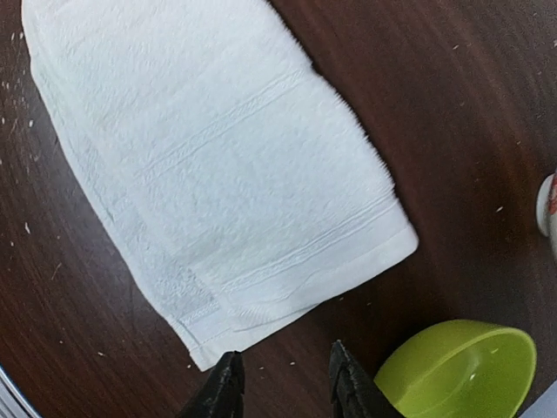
* **tool-frame move to the green bowl at (461, 370) (inches; use signs: + is right and down and forward):** [4.7, 3.0, 1.3]
